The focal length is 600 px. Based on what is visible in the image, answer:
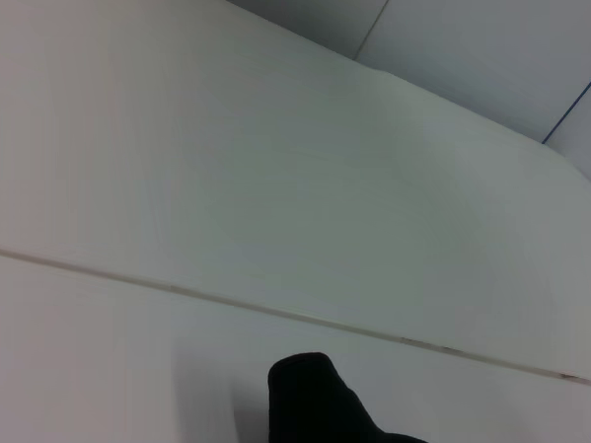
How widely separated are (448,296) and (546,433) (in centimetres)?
11.1

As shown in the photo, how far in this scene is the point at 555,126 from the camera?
1.055 metres

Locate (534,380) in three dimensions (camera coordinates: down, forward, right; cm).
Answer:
(10.4, 39.4, 15.5)

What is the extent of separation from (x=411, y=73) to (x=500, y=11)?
6.15 inches

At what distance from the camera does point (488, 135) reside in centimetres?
89.5

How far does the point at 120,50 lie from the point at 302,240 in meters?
0.228

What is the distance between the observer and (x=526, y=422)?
0.350m

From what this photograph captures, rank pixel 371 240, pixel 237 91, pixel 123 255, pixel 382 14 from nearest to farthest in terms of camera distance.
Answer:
pixel 123 255 < pixel 371 240 < pixel 237 91 < pixel 382 14

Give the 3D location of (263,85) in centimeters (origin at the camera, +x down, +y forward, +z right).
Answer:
(-13.3, 59.0, -3.1)

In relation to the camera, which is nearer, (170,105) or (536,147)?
(170,105)

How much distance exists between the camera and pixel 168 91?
0.470 meters

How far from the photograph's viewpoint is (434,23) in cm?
92.4

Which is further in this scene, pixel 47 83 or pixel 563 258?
pixel 563 258

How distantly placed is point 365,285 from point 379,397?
0.310 feet

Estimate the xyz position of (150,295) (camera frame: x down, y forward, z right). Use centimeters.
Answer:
(3.4, 27.9, -6.7)

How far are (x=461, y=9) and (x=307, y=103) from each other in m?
0.435

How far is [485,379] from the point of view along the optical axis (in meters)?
0.365

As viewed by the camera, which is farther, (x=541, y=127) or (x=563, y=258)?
(x=541, y=127)

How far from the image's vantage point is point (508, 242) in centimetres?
58.0

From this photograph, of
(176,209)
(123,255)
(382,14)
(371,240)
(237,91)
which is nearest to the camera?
(123,255)

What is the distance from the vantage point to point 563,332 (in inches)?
18.86

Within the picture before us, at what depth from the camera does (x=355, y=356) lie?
320 millimetres
